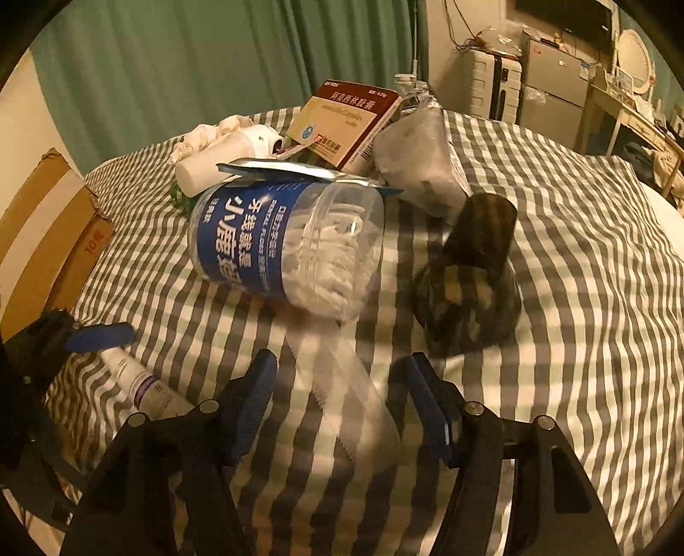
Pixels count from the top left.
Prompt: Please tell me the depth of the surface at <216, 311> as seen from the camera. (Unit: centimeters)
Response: Roughly 15.0 cm.

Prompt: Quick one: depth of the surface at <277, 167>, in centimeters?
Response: Estimated at 10.7 cm.

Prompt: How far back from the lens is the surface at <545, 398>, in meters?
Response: Approximately 0.089 m.

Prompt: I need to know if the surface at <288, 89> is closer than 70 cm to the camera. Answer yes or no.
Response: no

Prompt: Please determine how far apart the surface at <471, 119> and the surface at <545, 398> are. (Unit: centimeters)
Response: Roughly 28.2 cm in a straight line.

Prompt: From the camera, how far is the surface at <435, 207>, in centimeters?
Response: 13.6 cm from the camera.

